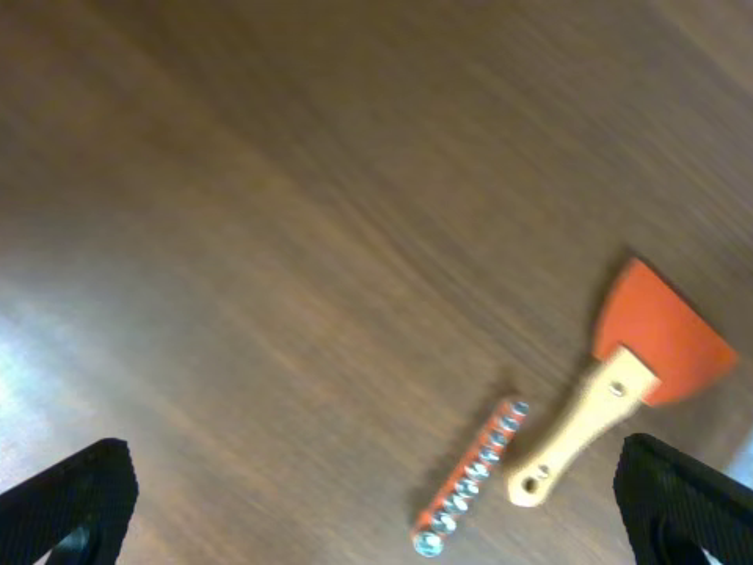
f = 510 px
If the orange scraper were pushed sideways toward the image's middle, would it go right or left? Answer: left
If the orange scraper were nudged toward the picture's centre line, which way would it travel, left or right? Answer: left
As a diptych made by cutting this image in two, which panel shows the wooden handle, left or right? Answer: right
